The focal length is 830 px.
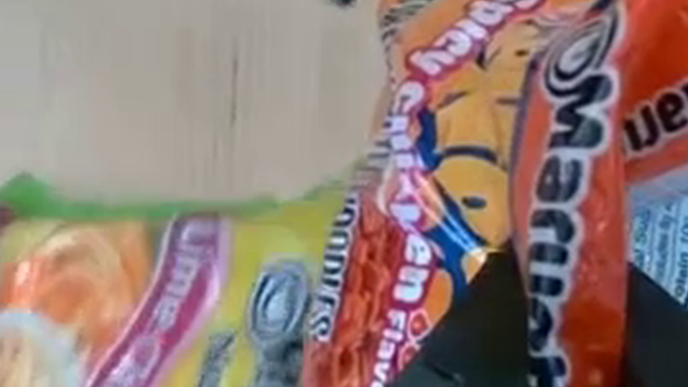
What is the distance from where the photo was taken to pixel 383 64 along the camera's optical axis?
264 mm

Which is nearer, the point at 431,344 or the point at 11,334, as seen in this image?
the point at 431,344

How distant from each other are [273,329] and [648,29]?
0.401 ft

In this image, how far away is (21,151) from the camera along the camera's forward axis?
0.904 feet

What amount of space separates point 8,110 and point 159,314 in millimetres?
109

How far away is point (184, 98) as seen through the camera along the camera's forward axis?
0.271 m

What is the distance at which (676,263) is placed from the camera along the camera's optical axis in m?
0.110

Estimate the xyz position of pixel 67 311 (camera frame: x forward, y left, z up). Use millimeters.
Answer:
(219, 69, -30)

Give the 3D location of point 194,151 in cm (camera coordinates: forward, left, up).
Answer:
(26.6, 4.6, 1.3)

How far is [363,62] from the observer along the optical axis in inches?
10.43

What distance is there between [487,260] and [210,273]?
4.58 inches

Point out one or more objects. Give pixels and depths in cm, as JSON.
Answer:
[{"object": "green-pink packet", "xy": [141, 337], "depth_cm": 21.0}, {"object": "red-orange packet", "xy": [579, 253], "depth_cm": 7.7}]

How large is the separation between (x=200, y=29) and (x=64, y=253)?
0.089m

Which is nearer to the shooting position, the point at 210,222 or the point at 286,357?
the point at 286,357

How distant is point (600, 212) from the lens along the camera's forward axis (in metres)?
0.077

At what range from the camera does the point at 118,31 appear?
0.922ft

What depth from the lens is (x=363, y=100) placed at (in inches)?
10.30
